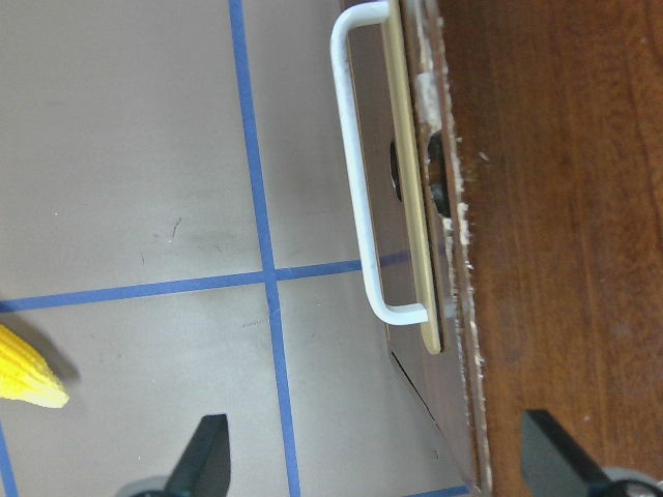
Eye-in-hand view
If I'm looking into the lens and want the white handle at (x=395, y=315) moved next to the corn at (x=28, y=380), do I move it to my left or right? Answer: right
With x counting up from the image's left edge, would assigning the white handle at (x=395, y=315)'s x to the corn at (x=28, y=380) by mistake give an x that is too small or too large? Answer: too large
